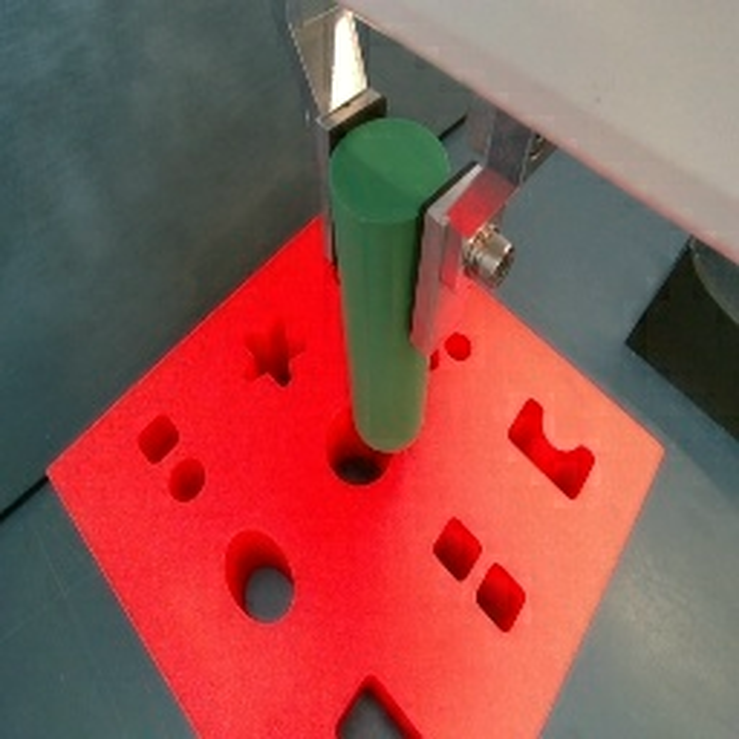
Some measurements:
Input: Depth comparison between point column 264, row 535 and point column 197, row 33: which is farther?
Output: point column 197, row 33
Input: Compute the depth of point column 676, row 518 in camera coordinates.
Output: 27.8cm
Input: Can you tell how far point column 229, row 50 is from the camera?
Output: 30.7cm
Input: how far between point column 73, row 645 and point column 197, row 33
Output: 28.6cm
Input: From point column 648, row 561, how far is point column 229, row 50?
Output: 36.3cm
Input: Work out how far point column 431, row 451 is from the camera's viewpoint.
Output: 23.6cm
